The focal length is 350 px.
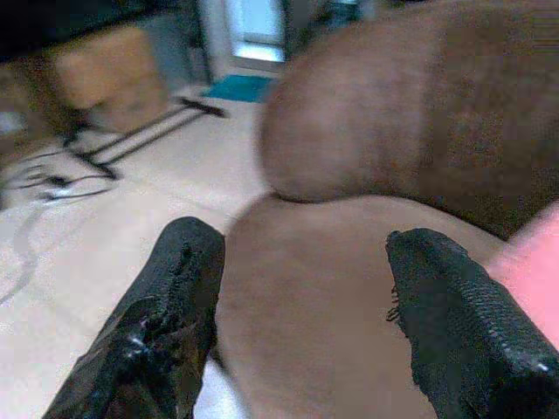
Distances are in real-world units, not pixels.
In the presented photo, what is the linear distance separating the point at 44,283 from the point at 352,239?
94.9cm

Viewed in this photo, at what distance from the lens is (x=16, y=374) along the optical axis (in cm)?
84.7

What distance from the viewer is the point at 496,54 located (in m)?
0.561

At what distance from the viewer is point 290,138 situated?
637 millimetres

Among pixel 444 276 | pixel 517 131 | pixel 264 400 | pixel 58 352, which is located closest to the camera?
pixel 444 276

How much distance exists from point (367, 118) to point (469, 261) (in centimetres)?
60.2

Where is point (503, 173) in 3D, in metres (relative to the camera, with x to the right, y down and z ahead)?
(0.366, -0.055, 0.581)

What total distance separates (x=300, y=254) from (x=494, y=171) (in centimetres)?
35.2

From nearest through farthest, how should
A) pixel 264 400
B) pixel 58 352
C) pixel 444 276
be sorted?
pixel 444 276, pixel 264 400, pixel 58 352

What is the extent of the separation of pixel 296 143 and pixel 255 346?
0.349 meters

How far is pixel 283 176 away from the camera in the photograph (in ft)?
2.213

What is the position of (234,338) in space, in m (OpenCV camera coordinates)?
(-0.066, 0.187, 0.501)

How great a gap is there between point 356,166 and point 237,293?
330mm

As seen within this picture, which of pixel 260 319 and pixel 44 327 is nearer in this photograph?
pixel 260 319

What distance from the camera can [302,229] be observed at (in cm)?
63.6

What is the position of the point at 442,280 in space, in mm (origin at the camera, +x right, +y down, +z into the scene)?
(34, 16, 74)

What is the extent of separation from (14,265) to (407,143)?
119.6cm

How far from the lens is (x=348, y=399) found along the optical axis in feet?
1.362

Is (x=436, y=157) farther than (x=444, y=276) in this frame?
Yes

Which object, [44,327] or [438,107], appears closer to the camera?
[438,107]

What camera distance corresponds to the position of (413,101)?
0.627 meters

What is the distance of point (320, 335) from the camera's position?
47.1 cm

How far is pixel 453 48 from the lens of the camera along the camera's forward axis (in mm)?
592
